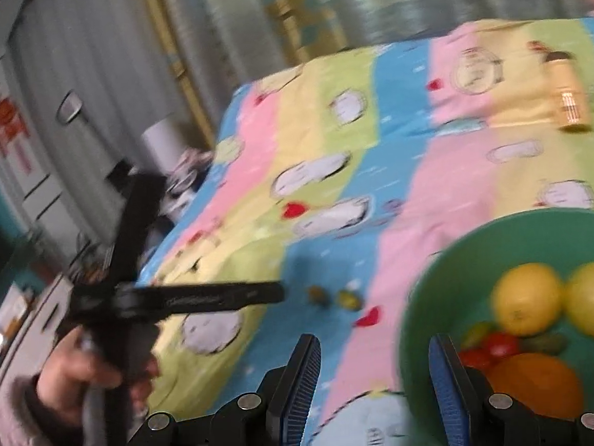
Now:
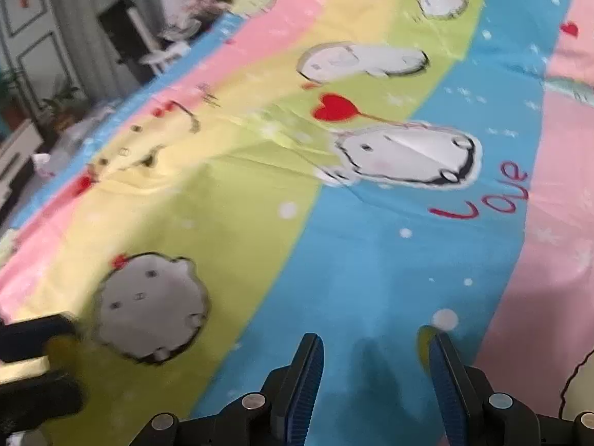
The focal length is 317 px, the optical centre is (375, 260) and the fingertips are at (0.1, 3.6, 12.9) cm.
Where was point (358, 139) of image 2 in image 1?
[307, 221]
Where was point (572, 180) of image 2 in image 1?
[437, 190]
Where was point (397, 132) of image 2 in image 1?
[326, 210]
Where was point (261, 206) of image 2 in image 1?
[261, 267]
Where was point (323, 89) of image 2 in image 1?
[286, 199]
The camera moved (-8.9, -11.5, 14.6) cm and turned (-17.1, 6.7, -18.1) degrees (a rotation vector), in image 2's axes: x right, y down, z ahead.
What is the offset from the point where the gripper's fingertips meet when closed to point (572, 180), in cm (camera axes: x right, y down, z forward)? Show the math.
Match in image 1: (437, 190)
Lens distortion: too large to triangulate
Depth by eye ≈ 22.2 cm
Right of the camera ≈ 16.5 cm
Down from the camera ≈ -6.6 cm
Offset = (right, down, depth) − fingertips = (16.5, -6.6, 22.2) − (0.1, 3.6, 12.9) = (16.4, -10.2, 9.3) cm
Between the fingers? no
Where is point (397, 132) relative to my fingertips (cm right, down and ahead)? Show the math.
Match in image 1: (326, 210)
Lens distortion: small
With the camera's turn undone = (326, 210) rotated by (17.1, -6.7, 18.1) degrees = (317, 82)
Parallax in x = 317 − 397 = -80 px
Pixels from centre = 317 − 375 = -58 px
Depth = (focal length × move right − pixels from centre × move ahead) / parallax = (317 × (-8.9) − (-58) × 14.6) / (-80) = (-2821.3 − (-846.8)) / (-80) = -1974.5 / (-80) = 24.7 cm
Right of the camera ≈ 1.8 cm
Down from the camera ≈ -10.5 cm
Offset = (right, down, depth) − fingertips = (1.8, -10.5, 24.7) − (0.1, 3.6, 12.9) = (1.7, -14.1, 11.8) cm
Between the fingers? no
